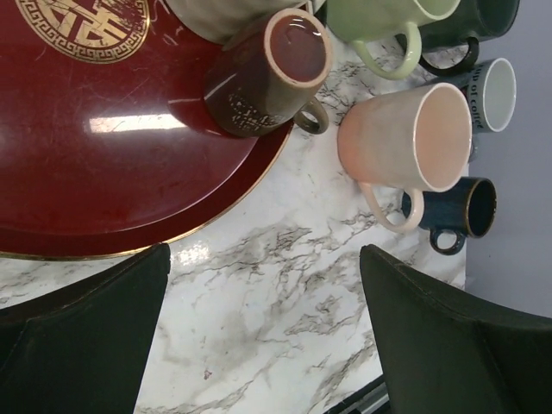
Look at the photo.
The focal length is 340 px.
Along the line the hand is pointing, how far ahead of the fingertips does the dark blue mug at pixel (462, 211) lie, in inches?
5.3in

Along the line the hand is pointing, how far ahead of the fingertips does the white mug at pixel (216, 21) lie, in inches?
5.8in

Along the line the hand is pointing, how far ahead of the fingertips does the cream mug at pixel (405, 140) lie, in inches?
5.0in

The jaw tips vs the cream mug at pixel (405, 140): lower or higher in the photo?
lower

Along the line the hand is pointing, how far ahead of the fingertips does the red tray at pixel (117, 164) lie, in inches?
3.2in

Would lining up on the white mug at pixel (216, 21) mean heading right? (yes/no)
no

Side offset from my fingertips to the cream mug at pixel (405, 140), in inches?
4.1in right

